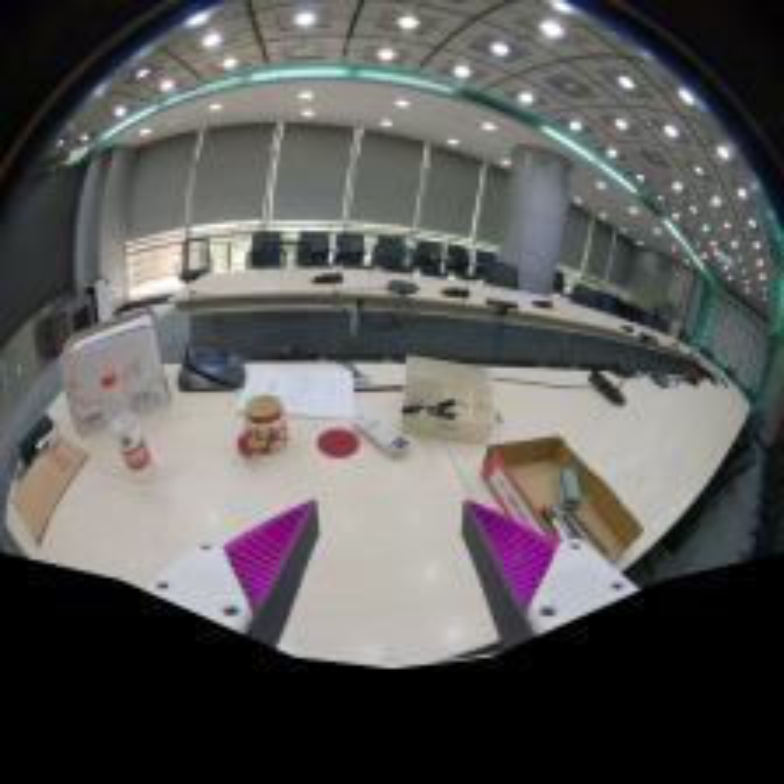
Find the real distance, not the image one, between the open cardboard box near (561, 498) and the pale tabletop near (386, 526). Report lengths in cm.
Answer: 37
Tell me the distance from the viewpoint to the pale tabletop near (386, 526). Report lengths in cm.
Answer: 48
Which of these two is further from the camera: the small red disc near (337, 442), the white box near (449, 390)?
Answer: white box
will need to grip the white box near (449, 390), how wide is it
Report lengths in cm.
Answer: 23
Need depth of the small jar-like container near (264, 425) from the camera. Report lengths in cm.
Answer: 54
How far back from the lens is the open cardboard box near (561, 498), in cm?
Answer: 54
